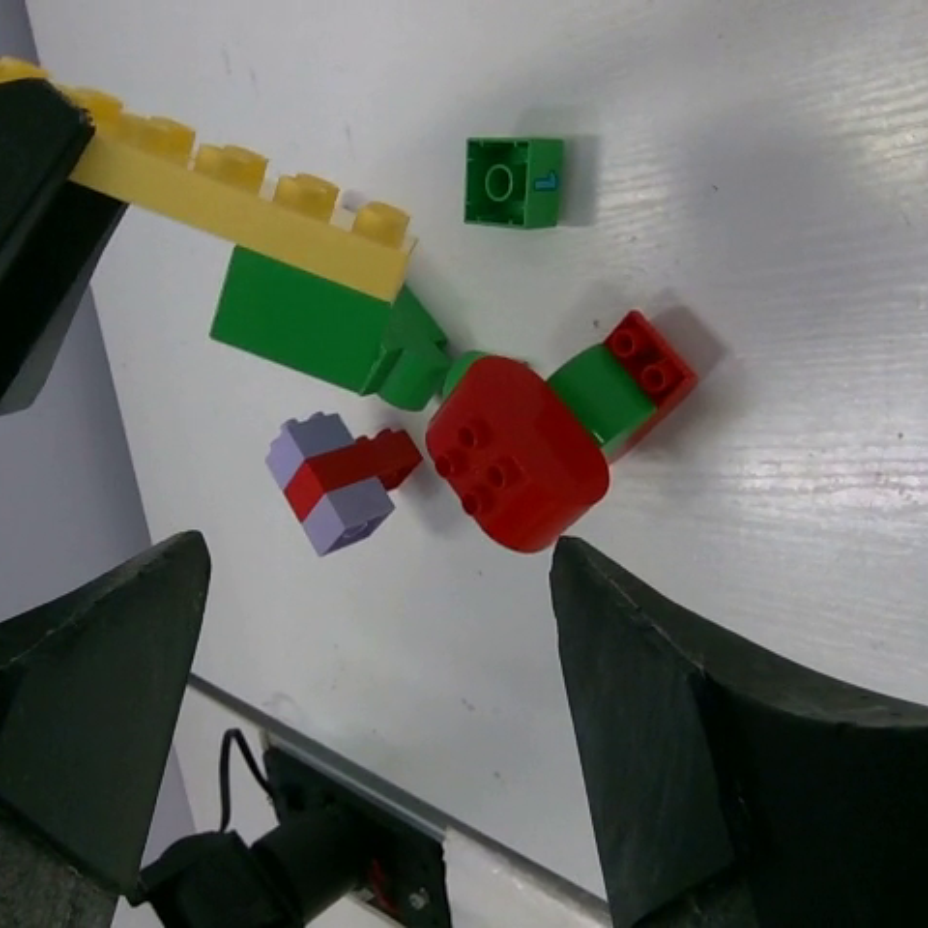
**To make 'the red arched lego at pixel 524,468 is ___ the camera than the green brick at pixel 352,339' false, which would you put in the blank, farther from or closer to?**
closer to

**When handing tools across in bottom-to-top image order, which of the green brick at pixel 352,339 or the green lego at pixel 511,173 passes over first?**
the green brick

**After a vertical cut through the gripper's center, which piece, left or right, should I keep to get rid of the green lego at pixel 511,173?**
left

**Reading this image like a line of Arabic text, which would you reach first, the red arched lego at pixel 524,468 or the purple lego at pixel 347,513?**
the red arched lego

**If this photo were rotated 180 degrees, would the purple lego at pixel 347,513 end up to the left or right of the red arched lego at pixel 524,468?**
right

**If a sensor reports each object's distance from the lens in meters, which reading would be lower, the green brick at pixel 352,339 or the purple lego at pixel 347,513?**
the green brick

